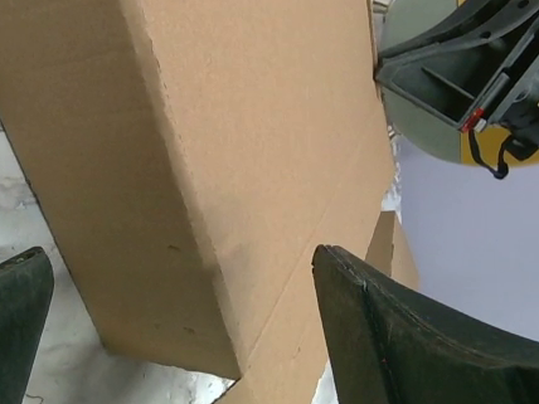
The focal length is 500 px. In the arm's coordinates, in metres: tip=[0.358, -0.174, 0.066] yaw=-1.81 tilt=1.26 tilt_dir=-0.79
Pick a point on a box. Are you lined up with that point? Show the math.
Box: pixel (169, 38)
Going straight down, the gripper lands at: (182, 256)
Offset right in the picture ≈ -0.024 m
Offset up in the picture ≈ 0.057 m
Picture right, in the arm's axes = (cos(yaw), sin(yaw)) = (cos(-1.81), sin(-1.81)) = (-0.237, -0.972)
Picture up, in the arm's axes = (-sin(yaw), cos(yaw)) = (0.972, -0.237)
Move = offset right × picture right + offset up × picture up = -0.024 × (-0.237, -0.972) + 0.057 × (0.972, -0.237) = (0.061, 0.010) m
Goal = tip + move = (0.358, -0.174) + (0.061, 0.010) = (0.419, -0.164) m
Length of the move = √(0.061² + 0.010²) = 0.062 m
Lined up (within 0.02 m)? 0.062 ≥ 0.02, so no
